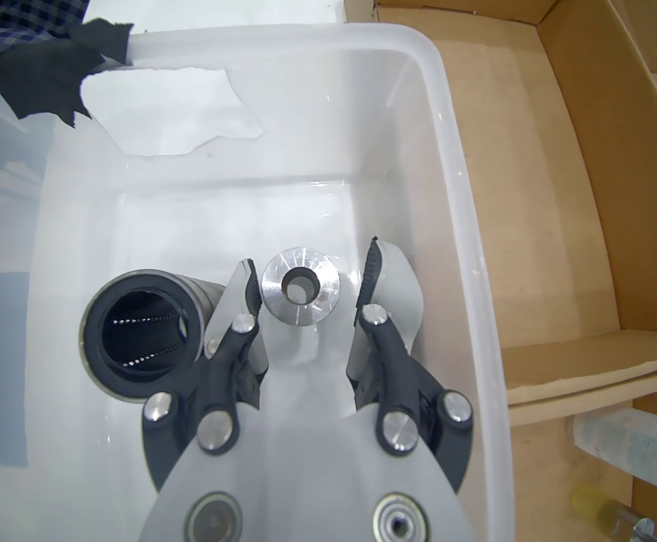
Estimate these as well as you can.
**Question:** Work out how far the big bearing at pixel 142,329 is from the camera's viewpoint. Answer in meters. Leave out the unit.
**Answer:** 0.118

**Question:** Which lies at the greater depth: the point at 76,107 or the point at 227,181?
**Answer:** point at 227,181

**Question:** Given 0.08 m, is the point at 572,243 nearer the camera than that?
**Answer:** No

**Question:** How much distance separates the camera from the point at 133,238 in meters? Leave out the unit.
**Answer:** 0.170

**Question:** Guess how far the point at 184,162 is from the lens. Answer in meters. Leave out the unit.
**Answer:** 0.151

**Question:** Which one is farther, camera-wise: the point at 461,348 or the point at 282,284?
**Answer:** point at 282,284

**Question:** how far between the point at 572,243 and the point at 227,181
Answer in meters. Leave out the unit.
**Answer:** 0.274

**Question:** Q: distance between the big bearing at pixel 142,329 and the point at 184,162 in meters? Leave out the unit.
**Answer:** 0.101

